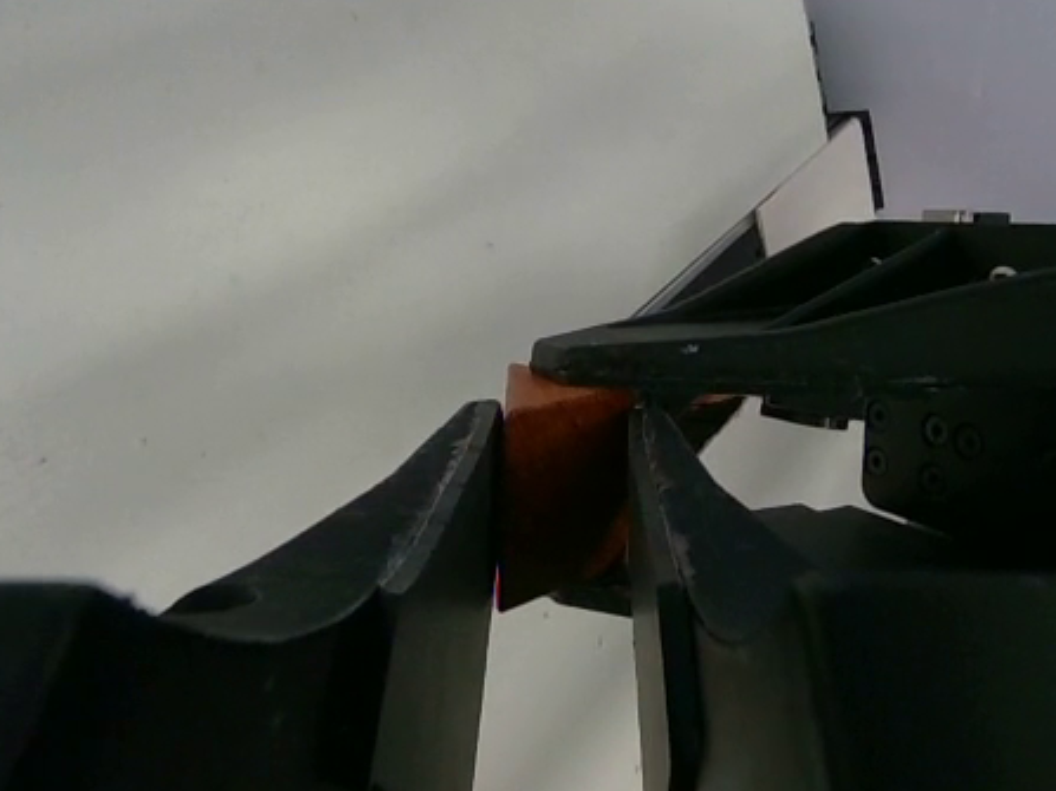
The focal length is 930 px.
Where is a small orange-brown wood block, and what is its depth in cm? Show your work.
Pixel: (565, 523)
Edges: (561, 584), (568, 385)
Size in pixels = sqrt((568 - 561)^2 + (584 - 385)^2) = 199 px
Actual size ≈ 3.1 cm
Distance = focal length * actual size / size in pixels = 930 * 3.1 / 199 = 14.5 cm
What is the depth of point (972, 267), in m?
0.164
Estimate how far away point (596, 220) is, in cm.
53.8
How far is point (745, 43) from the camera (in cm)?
64.3
